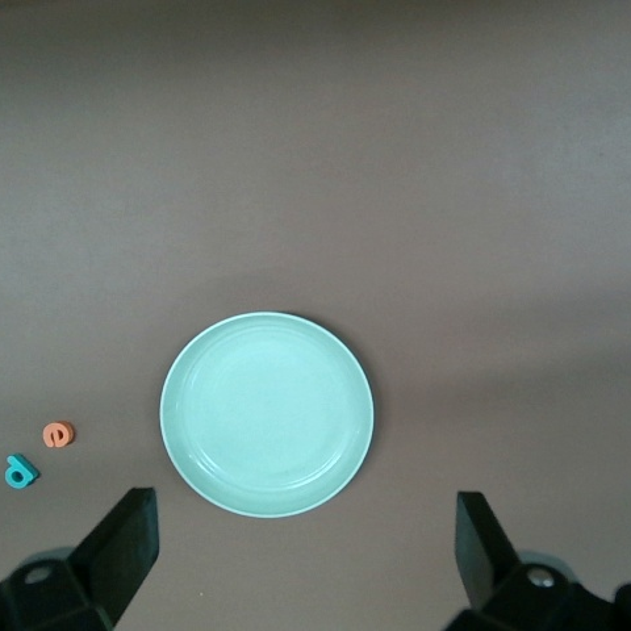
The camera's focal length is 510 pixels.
the round mid-blue plate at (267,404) from gripper fingertips: 336 millimetres
